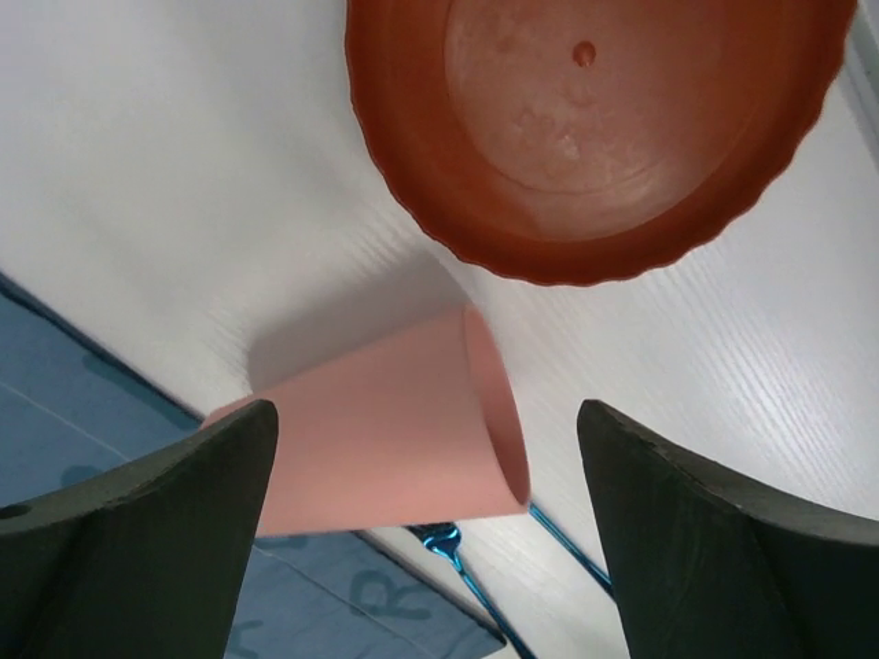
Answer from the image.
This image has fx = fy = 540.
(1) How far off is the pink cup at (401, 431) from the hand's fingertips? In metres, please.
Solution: 0.043 m in a straight line.
